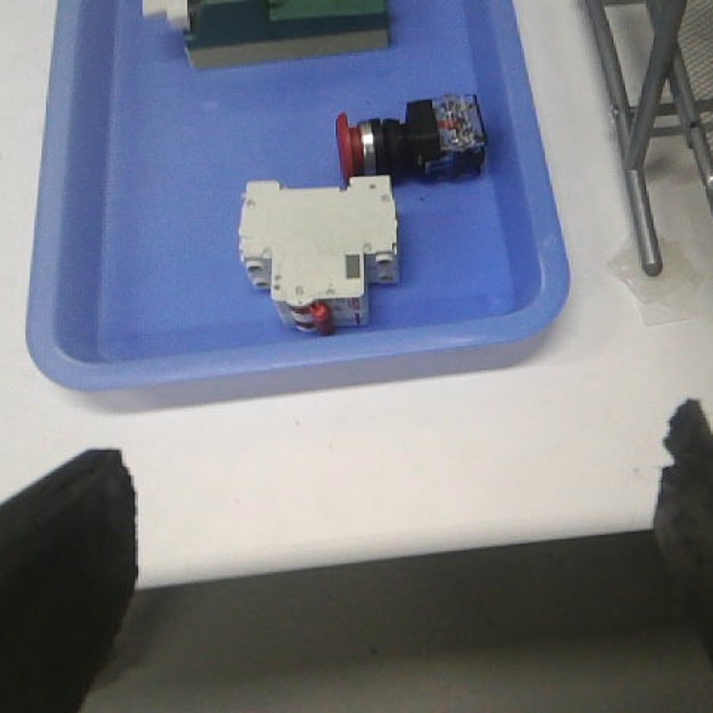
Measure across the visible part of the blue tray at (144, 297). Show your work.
Physical span ≈ 26.2 cm
Opposite edges: (39, 195), (551, 195)
Span in the image = 551 - 39 = 512 px
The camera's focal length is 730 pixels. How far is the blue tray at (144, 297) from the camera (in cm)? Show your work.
Depth = focal length · physical span / span in the image = 730 · 26.2 / 512 = 37.4 cm
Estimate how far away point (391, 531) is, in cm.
33.5
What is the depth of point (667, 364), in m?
0.361
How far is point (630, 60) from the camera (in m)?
0.431
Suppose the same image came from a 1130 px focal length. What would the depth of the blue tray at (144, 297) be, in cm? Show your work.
Depth = focal length · physical span / span in the image = 1130 · 26.2 / 512 = 57.8 cm
